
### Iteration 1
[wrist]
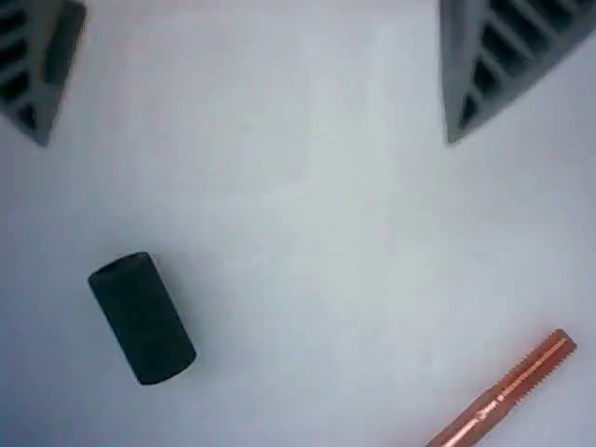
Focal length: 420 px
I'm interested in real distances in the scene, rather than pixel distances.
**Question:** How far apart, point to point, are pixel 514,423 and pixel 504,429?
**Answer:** 0.6 cm

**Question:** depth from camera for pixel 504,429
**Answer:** 22.1 cm

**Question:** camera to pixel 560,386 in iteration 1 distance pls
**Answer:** 22.4 cm


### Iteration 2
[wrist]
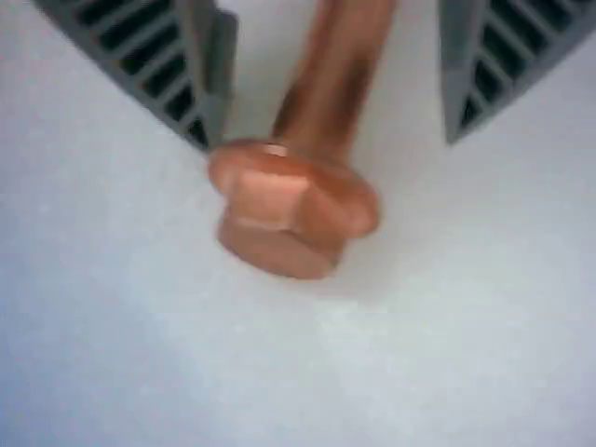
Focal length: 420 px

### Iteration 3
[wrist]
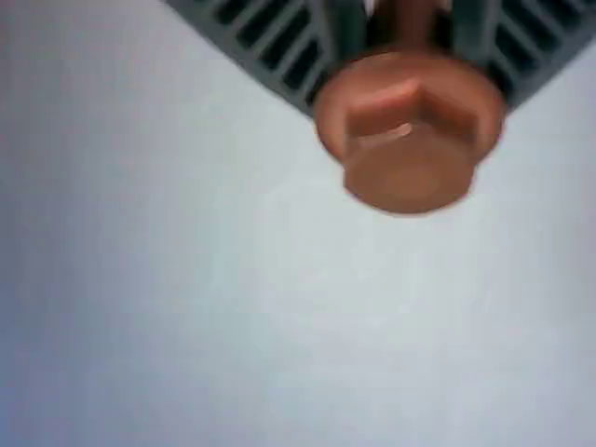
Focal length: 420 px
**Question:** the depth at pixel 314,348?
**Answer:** 30.3 cm

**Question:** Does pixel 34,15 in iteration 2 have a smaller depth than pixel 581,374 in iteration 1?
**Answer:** yes

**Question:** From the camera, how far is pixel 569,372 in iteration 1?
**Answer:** 22.6 cm

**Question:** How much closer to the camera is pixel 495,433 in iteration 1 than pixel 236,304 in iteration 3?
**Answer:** 9.2 cm

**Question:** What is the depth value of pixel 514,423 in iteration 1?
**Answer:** 22.0 cm

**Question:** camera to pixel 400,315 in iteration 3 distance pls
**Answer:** 30.5 cm

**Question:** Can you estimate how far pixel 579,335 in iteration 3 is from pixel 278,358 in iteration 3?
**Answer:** 21.0 cm

